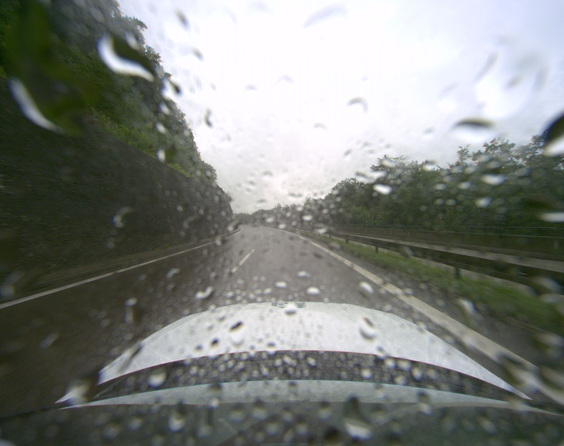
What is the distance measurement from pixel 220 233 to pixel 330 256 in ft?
67.3

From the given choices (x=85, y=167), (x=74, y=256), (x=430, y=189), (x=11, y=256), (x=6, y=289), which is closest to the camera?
(x=6, y=289)

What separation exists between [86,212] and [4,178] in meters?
2.41

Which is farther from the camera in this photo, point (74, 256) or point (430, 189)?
point (430, 189)

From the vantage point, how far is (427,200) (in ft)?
73.5

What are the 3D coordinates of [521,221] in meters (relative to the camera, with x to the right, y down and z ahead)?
(19.80, -0.05, 17.77)

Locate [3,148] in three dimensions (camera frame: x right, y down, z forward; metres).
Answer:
(-8.18, -2.10, 6.11)

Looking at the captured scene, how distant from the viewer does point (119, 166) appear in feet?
35.6

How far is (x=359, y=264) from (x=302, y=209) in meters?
66.8

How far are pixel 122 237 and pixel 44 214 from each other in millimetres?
3176

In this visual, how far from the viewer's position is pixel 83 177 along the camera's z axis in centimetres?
854

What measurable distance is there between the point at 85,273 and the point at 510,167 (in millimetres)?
36761

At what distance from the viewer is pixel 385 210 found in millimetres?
31715

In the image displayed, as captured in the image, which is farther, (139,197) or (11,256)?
(139,197)

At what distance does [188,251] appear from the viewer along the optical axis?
1208cm

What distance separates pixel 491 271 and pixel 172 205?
54.7 feet

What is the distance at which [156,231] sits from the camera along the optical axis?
12.3 metres

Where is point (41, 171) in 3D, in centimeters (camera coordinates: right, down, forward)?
(-805, -164, 695)

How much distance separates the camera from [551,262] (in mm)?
7811

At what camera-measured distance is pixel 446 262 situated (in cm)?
479

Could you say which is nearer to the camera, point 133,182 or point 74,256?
point 74,256

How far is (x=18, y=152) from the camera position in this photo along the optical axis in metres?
6.47

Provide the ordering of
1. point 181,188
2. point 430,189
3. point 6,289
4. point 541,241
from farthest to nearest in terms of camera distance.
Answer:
point 430,189 > point 181,188 > point 541,241 > point 6,289
